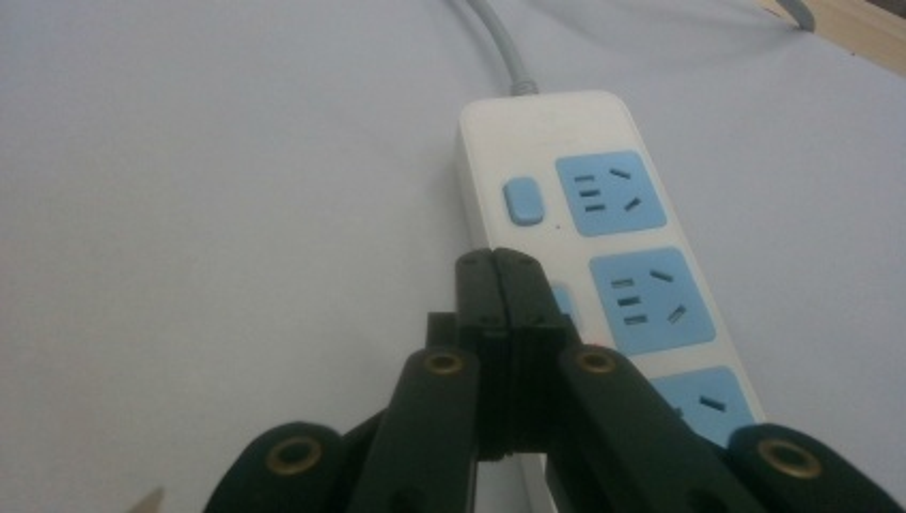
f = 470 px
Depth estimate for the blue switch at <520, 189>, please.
approximately 16.6 cm
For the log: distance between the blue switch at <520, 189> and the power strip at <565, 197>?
approximately 1.7 cm
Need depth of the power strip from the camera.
approximately 16.7 cm
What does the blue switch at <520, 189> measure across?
approximately 1.2 cm
